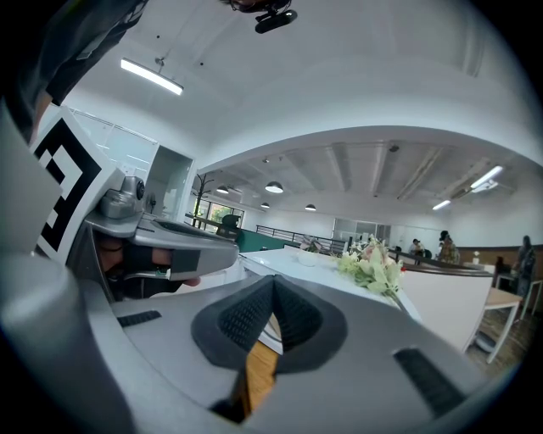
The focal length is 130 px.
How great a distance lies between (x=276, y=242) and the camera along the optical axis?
1.18 meters

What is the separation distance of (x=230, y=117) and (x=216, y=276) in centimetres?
332.7

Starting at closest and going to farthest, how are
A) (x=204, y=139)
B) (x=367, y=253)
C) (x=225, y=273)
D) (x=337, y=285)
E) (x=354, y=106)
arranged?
(x=337, y=285) → (x=367, y=253) → (x=225, y=273) → (x=354, y=106) → (x=204, y=139)

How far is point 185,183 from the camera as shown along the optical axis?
104.70 inches

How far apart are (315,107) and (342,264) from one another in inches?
70.44

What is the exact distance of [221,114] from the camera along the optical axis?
7.822ft

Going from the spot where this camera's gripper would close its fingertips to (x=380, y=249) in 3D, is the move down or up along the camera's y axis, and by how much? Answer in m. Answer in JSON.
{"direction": "down", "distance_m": 0.026}

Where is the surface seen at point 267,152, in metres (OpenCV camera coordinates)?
(-0.085, -0.934, 1.787)

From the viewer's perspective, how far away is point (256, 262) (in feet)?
1.07

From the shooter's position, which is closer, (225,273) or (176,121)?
(225,273)

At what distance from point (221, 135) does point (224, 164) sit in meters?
0.87

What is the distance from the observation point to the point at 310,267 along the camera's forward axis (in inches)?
13.04

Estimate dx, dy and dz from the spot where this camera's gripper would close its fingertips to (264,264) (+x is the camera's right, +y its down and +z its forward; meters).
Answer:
(-0.016, 0.076, 0.206)

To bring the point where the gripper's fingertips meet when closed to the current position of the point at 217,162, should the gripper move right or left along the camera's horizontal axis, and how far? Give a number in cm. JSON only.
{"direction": "left", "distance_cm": 113.5}

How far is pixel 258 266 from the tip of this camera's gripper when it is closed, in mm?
233

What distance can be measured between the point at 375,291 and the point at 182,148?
3.73 metres

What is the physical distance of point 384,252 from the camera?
0.23m

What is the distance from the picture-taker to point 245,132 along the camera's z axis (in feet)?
6.56

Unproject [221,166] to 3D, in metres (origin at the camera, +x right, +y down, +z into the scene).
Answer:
(-1.103, -1.034, 2.528)

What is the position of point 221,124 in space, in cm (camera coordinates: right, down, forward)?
(-128.7, -226.8, 266.9)

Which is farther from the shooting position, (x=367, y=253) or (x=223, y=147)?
(x=223, y=147)

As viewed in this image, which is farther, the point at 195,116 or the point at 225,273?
the point at 195,116

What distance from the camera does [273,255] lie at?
41.5 centimetres

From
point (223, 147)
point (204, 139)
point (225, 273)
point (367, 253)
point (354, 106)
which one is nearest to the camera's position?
point (367, 253)

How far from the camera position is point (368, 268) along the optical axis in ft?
0.71

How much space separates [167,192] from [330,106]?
4228mm

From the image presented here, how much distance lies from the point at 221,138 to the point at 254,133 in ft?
3.93
